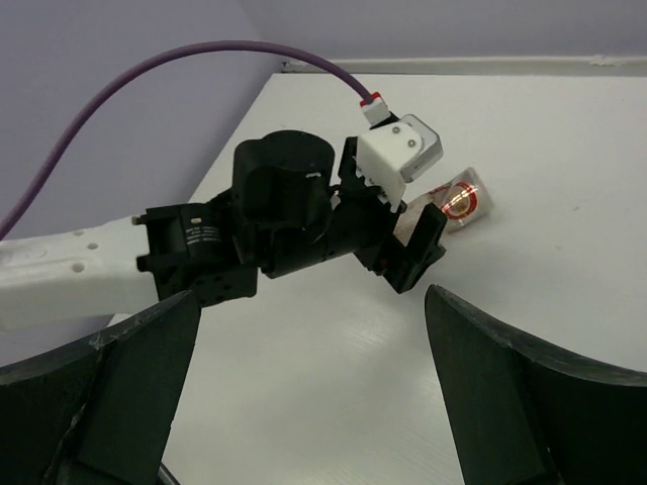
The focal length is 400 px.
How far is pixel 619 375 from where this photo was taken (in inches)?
2.73

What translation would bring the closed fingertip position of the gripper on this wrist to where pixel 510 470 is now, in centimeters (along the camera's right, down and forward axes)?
(4.4, 2.8, -6.7)

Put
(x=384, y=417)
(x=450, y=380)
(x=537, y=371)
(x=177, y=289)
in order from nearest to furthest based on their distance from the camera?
(x=537, y=371)
(x=450, y=380)
(x=177, y=289)
(x=384, y=417)

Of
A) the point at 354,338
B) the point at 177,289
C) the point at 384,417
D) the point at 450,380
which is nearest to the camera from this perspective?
the point at 450,380

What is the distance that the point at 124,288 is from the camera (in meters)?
0.277

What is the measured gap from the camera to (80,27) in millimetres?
613

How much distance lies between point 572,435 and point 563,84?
58.4cm

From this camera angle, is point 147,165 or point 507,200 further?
point 147,165

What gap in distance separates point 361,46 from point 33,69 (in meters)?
0.529

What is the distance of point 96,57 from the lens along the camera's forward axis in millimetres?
639

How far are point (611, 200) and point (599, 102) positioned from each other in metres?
0.143

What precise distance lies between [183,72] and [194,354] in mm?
522

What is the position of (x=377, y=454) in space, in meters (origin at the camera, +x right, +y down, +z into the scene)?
(0.054, 0.217, 0.413)

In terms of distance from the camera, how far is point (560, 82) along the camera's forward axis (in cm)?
52.1

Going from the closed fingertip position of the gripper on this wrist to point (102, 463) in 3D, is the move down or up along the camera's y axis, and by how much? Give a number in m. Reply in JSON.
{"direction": "down", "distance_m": 0.028}

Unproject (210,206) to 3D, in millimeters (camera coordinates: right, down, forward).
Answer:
(-91, -31, 316)

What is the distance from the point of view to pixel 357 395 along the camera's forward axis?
0.453 m

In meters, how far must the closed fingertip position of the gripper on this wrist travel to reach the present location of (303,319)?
0.396

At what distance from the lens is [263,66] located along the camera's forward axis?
2.898ft

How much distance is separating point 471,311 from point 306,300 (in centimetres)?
44.3

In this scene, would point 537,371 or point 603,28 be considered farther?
point 603,28

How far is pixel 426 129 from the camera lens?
0.316 meters

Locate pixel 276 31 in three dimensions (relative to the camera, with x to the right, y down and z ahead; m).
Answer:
(-0.099, -0.435, 0.807)

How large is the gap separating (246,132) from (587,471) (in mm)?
830

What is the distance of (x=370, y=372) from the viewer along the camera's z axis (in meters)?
0.458

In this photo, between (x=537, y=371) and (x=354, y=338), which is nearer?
(x=537, y=371)

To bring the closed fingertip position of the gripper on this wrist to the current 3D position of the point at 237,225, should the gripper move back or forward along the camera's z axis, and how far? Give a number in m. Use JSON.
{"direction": "forward", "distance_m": 0.147}
